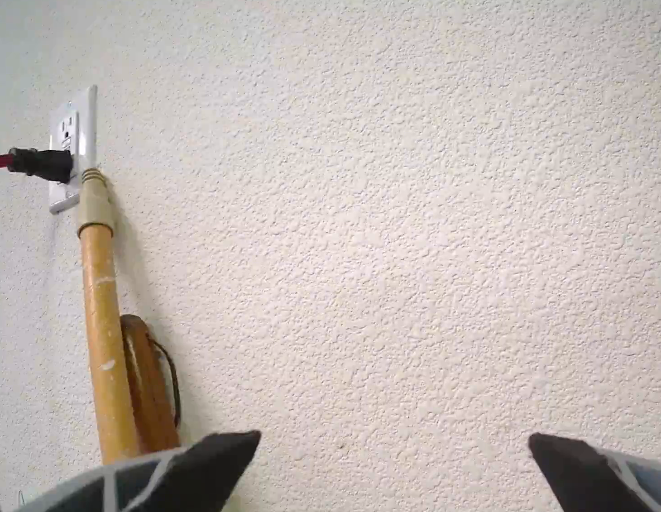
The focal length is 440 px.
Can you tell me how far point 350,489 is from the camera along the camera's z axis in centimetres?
27.6

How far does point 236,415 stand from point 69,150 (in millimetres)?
305

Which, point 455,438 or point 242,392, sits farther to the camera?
point 242,392

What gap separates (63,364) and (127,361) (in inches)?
5.25

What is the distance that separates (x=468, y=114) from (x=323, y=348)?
0.590 feet

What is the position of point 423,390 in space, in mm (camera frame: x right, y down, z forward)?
(58, 83, 265)

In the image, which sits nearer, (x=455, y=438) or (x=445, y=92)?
(x=455, y=438)

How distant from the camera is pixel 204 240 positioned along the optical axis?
0.355m

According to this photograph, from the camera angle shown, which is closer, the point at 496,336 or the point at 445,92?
the point at 496,336

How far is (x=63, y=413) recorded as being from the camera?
409 millimetres

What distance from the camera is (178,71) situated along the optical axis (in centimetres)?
39.2

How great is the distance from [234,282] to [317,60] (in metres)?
0.173

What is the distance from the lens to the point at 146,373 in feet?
1.101

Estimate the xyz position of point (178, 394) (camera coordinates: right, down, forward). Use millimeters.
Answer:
(-123, 108, 347)

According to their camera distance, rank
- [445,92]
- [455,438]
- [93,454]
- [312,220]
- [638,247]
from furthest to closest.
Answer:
[93,454], [312,220], [445,92], [455,438], [638,247]

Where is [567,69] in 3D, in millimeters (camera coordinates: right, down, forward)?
(142, -118, 257)

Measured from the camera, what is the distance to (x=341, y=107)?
319 millimetres

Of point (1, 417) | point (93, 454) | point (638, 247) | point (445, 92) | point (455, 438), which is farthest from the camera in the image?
point (1, 417)

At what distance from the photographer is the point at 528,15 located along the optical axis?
0.272 meters

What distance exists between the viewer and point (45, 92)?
480 millimetres

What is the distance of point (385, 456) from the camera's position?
0.882 ft

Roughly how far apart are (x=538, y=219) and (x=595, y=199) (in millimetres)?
34

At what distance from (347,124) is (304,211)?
0.067 metres
